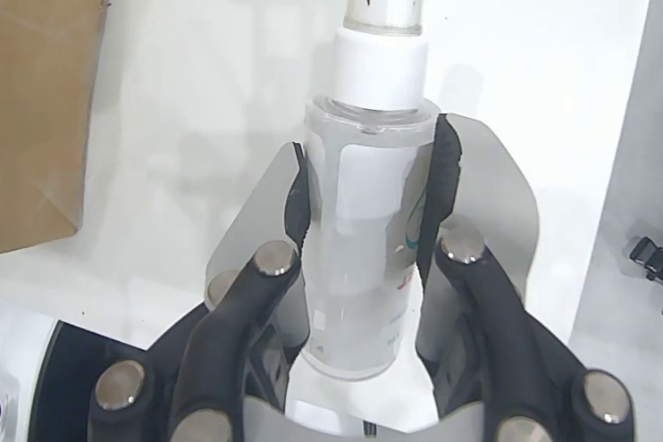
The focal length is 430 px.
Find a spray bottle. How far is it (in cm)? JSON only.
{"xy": [372, 125], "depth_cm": 10.4}
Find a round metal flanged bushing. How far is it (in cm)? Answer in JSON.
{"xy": [121, 384], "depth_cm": 6.9}
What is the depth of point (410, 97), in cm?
10.8
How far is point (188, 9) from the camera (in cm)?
24.0
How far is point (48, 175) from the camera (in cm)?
23.0
